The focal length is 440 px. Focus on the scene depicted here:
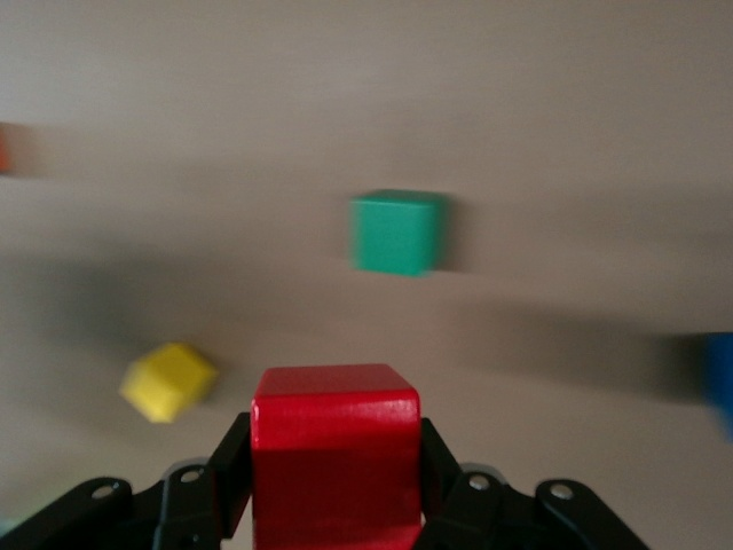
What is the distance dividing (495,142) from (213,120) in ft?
0.749

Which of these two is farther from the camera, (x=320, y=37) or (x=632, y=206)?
(x=320, y=37)

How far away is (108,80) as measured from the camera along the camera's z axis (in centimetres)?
39.5

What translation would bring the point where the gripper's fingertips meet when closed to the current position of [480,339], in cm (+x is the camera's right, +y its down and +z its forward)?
(9.4, -1.3, 16.9)

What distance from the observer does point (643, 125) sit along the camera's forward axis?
0.842 ft

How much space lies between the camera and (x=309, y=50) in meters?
0.319

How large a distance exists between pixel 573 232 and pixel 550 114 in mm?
76

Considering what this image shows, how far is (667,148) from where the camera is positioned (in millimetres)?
255

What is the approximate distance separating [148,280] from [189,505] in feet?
1.286

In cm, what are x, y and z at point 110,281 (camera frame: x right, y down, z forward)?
(-27.6, 0.5, 46.9)

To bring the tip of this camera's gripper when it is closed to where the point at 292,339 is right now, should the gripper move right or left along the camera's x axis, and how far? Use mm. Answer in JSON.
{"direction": "left", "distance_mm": 58}

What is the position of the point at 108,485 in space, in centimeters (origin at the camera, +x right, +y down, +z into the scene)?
(-6.5, 5.2, 10.9)

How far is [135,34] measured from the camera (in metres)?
0.370

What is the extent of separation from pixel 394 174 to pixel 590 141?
128 millimetres

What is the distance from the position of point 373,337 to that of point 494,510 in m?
0.263

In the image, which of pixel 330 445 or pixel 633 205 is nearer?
pixel 330 445

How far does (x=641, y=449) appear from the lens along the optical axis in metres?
0.311

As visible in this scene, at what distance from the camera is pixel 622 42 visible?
0.249 m

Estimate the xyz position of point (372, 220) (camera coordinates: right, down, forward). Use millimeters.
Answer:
(2, -36, 284)

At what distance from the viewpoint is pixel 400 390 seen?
133 millimetres

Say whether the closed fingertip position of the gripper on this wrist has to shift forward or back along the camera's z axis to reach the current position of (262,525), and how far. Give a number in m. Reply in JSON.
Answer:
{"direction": "back", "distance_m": 0.038}

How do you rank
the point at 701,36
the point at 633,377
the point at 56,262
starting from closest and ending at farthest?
1. the point at 701,36
2. the point at 633,377
3. the point at 56,262

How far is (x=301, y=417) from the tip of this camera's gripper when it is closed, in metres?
0.042

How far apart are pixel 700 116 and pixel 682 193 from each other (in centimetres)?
4.3

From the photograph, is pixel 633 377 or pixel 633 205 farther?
pixel 633 377

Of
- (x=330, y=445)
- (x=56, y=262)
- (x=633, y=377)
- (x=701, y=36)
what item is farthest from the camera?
(x=56, y=262)

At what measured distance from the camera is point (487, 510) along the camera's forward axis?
4.09 inches
